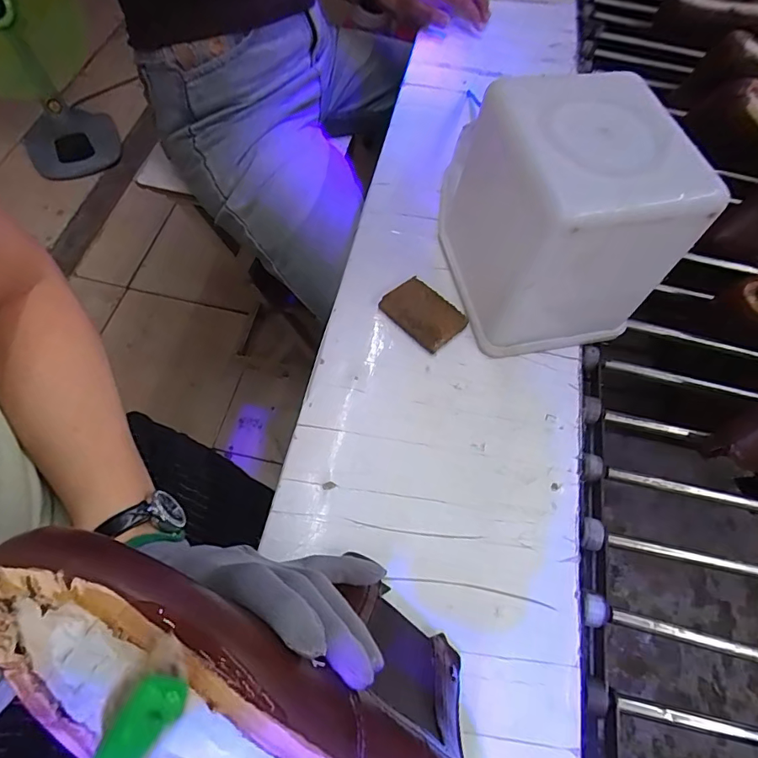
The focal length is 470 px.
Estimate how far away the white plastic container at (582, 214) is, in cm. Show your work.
Edge pixels: (439, 201), (729, 201)
Physical size ≈ 24.3 cm
Apparent size = 729 - 439 = 290 px
Distance from the camera = focal length × physical size / apparent size = 470 × 24.3 / 290 = 39.4 cm
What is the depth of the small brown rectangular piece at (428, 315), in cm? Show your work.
Edge pixels: (393, 288), (451, 340)
Physical size ≈ 7.1 cm
Apparent size = √((451 - 393)² + (340 - 288)²) = 78 px
Distance from the camera = focal length × physical size / apparent size = 470 × 7.1 / 78 = 42.8 cm
